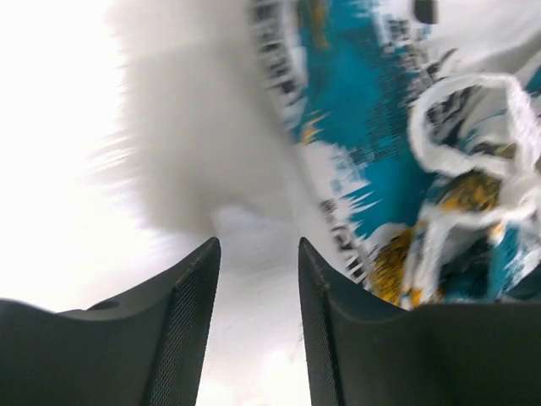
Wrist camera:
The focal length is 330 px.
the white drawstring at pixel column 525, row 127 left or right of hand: right
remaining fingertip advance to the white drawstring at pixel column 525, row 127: 11 millimeters
